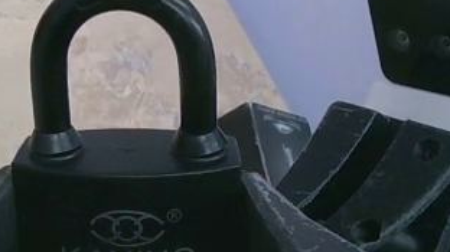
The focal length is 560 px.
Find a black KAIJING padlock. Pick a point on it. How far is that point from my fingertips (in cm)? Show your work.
Where the fingertips would meet: at (132, 189), depth: about 14.8 cm
Black KAIJING padlock: at (130, 213), depth: about 12.3 cm
Forward = object depth - fingertip depth = 12.3 - 14.8 = -2.5 cm
Right of the fingertips: about 0.1 cm
Down from the fingertips: about 0.1 cm
Total distance = sqrt(forward^2 + right^2 + down^2) = sqrt((-2.5)^2 + 0.1^2 + 0.1^2) = 2.5 cm
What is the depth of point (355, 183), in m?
0.192
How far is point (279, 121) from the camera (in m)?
0.564
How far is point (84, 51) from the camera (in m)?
0.505
